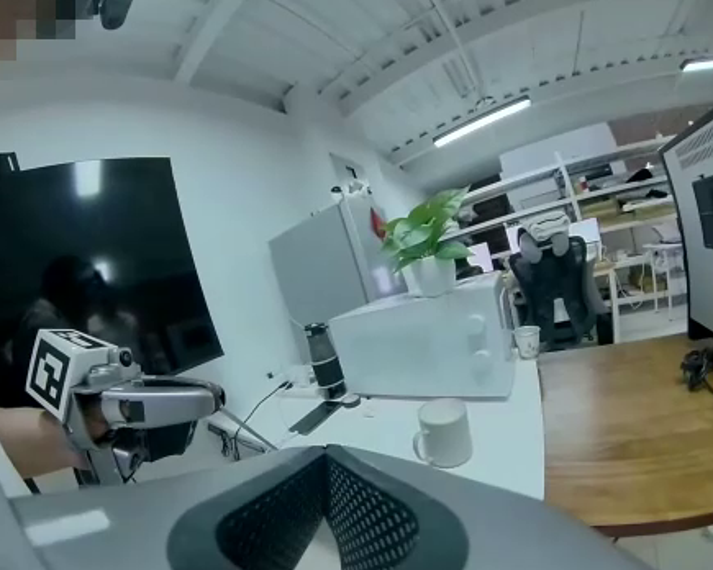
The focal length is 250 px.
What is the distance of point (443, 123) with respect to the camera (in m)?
3.128

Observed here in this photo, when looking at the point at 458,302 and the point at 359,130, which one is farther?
the point at 359,130

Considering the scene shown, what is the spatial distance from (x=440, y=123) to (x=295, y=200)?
2.672 m

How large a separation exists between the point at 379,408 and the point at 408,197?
3.455 m

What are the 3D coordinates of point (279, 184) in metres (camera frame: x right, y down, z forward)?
(-0.491, -0.677, 1.567)

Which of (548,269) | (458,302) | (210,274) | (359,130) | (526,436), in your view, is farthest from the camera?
(359,130)

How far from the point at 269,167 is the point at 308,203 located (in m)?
0.364

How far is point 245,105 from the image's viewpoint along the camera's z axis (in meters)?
1.528

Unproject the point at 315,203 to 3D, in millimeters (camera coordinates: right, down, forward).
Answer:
(-290, -598, 1791)

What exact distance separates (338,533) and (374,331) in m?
0.567

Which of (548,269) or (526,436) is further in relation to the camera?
(548,269)

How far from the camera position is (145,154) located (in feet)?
3.013

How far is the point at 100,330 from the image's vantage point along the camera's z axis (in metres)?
0.422

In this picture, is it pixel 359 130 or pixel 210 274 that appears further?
pixel 359 130

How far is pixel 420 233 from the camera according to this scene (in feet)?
1.412

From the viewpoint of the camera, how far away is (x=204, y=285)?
104.2cm

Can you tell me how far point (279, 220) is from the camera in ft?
4.906

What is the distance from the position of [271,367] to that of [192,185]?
104.6 centimetres

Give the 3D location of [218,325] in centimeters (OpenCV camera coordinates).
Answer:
(-65.0, 17.5, 105.1)

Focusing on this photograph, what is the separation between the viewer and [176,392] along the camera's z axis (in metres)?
0.163

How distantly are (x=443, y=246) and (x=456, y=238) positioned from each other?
3.132m

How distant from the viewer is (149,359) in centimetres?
50.3

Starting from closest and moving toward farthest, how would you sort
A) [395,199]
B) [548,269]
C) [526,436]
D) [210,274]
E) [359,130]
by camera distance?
[526,436] < [210,274] < [548,269] < [359,130] < [395,199]
